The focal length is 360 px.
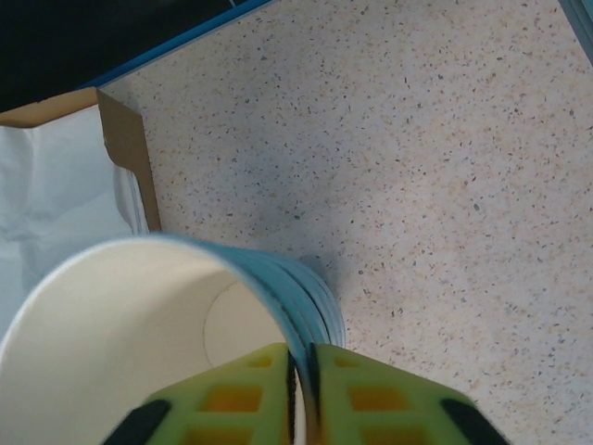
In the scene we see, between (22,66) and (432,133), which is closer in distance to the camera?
(432,133)

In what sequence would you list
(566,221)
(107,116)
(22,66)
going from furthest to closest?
(22,66), (107,116), (566,221)

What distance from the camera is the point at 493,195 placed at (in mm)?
268

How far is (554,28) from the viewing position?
269mm

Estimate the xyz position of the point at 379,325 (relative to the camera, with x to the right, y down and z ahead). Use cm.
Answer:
(6.2, 7.6, 27.7)

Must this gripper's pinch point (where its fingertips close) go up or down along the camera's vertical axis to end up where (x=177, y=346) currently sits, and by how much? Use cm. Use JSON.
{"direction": "down", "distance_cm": 1.9}

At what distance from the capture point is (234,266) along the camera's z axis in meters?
0.09

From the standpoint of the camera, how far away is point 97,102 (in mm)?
283

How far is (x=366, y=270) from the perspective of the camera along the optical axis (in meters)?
0.28

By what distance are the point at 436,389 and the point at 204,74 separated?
0.32m

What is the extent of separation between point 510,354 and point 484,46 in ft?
0.76

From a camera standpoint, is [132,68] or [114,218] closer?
[114,218]

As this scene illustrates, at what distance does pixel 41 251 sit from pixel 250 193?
0.567 ft

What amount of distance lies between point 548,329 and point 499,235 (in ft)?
0.24

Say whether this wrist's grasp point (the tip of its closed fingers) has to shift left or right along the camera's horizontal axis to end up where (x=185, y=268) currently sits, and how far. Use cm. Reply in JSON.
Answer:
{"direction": "left", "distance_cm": 4.4}

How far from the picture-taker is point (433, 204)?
276mm

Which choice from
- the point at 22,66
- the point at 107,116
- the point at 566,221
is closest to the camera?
the point at 566,221

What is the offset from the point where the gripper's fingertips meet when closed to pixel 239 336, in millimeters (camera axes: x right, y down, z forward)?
(-30, 20, 87)

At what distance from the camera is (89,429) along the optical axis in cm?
11.7

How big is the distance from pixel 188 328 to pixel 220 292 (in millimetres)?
22

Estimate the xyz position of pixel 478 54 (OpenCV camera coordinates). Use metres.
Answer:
(0.140, -0.133, 0.278)

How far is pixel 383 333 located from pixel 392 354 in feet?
0.06

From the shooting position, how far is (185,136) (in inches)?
12.59

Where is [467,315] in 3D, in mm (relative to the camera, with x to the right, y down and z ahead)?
(125, 66, 266)

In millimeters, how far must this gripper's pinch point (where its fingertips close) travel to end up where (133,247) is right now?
58

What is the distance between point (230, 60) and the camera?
0.32 m

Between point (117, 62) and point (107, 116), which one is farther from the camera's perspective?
point (117, 62)
